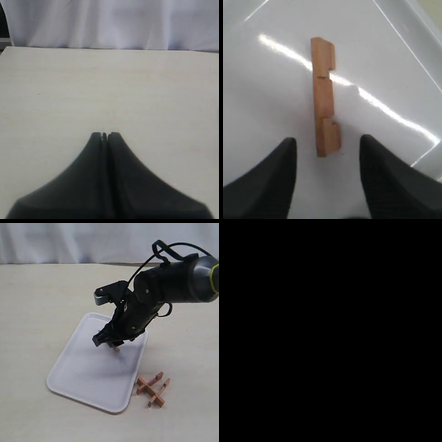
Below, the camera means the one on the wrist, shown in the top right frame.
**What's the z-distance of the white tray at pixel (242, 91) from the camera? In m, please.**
0.169 meters

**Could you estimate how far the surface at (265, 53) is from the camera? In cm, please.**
16.7 centimeters

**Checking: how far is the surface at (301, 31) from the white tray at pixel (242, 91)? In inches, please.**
2.5 inches

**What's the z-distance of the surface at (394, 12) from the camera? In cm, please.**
16.4 centimeters

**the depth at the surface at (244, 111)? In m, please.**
0.170 meters

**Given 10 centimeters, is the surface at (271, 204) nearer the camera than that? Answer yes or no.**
Yes

